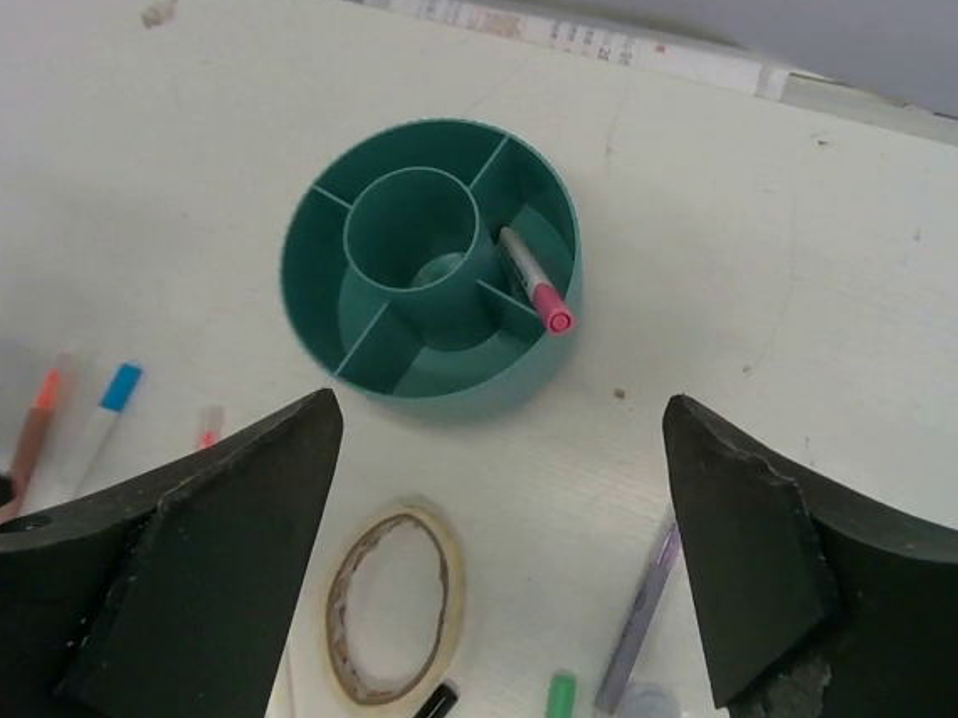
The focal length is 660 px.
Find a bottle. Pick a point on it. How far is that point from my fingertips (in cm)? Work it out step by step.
Where the fingertips would meet: pixel (500, 411), depth: about 14.9 cm
Bottle: pixel (649, 707), depth: about 33.1 cm
Ahead = object depth - fingertip depth = 33.1 - 14.9 = 18.2 cm
Right of the fingertips: about 6.8 cm
Down from the fingertips: about 17.1 cm
Straight-line distance = sqrt(ahead^2 + right^2 + down^2) = sqrt(18.2^2 + 6.8^2 + 17.1^2) = 25.9 cm
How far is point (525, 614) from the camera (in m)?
0.352
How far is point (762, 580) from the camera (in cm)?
9.0
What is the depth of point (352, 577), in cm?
36.8
